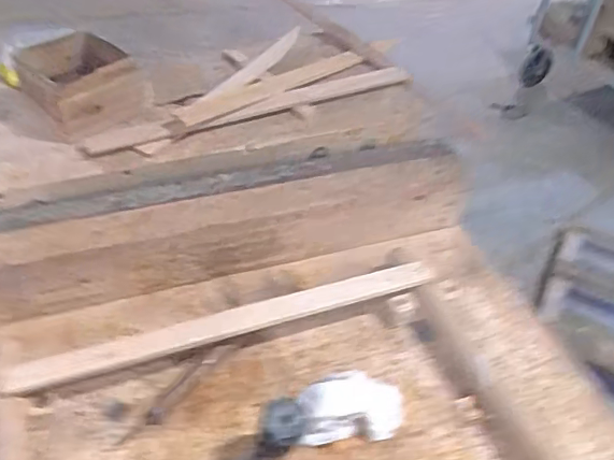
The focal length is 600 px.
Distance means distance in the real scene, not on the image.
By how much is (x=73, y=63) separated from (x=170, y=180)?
0.884 ft

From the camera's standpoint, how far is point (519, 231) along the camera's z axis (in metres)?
2.016

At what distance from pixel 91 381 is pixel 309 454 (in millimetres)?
262

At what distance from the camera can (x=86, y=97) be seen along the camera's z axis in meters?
0.812

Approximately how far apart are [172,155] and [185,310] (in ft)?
0.707

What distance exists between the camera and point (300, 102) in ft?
2.959

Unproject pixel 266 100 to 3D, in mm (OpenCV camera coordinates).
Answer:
(-60, -191, 885)

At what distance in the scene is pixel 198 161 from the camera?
83.3cm

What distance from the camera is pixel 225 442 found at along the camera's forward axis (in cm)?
64.8

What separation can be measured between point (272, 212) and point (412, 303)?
0.214 metres

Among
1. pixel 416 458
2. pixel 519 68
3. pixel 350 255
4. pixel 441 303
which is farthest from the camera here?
pixel 519 68

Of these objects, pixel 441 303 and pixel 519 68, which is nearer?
pixel 441 303

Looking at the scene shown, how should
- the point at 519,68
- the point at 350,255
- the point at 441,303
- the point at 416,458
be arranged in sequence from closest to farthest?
the point at 416,458
the point at 441,303
the point at 350,255
the point at 519,68

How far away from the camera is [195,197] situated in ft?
2.609

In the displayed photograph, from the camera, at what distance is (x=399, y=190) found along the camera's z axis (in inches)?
32.21

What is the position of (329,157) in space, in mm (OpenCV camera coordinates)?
(33, -105, 873)

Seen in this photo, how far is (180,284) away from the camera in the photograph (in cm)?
79.8

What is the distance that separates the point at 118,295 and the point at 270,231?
0.214 metres

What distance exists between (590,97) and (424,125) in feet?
5.708

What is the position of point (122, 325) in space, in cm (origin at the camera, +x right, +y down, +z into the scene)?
(-23.6, 12.2, 75.8)

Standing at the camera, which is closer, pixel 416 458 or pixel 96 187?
pixel 416 458

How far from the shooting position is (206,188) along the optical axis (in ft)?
2.649
